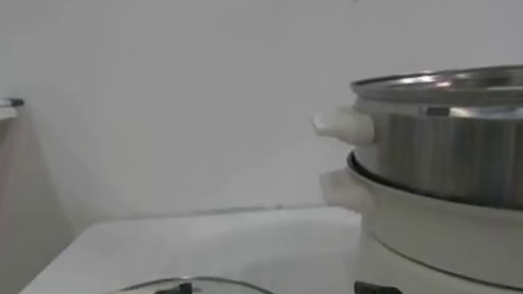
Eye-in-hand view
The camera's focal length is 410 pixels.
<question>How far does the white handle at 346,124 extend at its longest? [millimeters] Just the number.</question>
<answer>53</answer>
